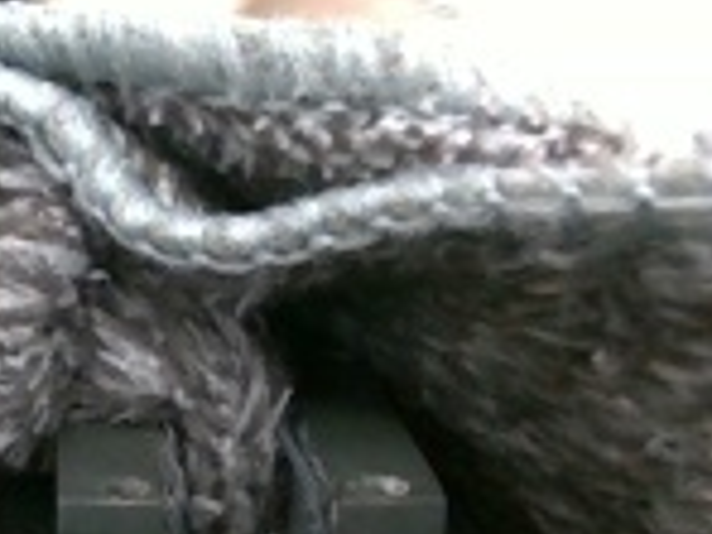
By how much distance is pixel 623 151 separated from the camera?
85 mm

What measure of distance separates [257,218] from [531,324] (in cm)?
2.3

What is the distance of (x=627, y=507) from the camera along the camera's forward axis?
8.8cm

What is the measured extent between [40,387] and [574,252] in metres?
0.043

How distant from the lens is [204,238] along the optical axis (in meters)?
0.082

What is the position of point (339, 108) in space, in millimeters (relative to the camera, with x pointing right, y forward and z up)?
(-2, 86, 13)

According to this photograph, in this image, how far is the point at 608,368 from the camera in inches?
3.32

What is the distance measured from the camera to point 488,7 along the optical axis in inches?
8.90

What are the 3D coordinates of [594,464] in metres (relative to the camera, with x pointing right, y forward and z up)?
(0.018, 0.088, -0.016)

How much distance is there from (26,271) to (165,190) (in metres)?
0.013

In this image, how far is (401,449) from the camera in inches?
3.27

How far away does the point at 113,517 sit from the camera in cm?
7.1

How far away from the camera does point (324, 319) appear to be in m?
0.095

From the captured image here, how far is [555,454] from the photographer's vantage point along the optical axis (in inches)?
3.53

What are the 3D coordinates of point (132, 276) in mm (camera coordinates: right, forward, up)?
(-19, 86, -1)

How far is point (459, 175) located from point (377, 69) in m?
0.011

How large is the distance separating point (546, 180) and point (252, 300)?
0.024 m
